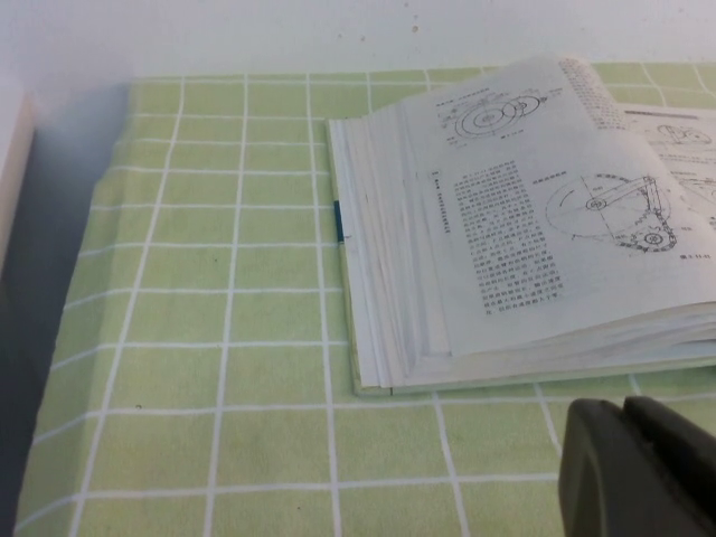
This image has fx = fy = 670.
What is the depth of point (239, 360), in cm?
34.5
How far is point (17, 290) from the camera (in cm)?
69.6
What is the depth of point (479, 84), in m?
0.520
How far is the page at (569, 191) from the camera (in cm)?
37.9
